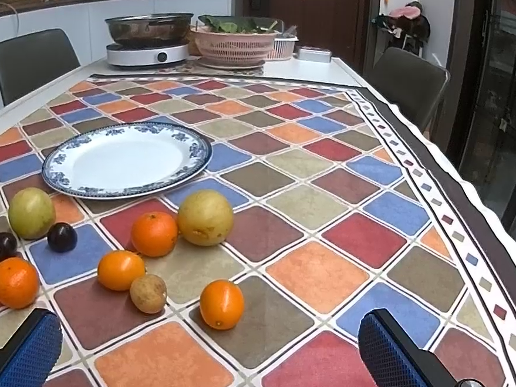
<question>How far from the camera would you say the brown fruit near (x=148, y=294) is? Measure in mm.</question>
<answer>~242mm.</answer>
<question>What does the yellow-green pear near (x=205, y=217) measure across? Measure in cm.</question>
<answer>~4.7cm.</answer>
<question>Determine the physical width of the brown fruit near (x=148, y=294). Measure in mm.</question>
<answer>~26mm.</answer>
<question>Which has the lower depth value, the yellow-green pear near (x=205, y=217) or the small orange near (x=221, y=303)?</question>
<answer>The small orange.</answer>
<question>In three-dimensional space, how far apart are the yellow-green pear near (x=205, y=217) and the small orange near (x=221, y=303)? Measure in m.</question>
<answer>~0.083m.</answer>
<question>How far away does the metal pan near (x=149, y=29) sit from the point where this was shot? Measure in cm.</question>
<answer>~89.0cm.</answer>
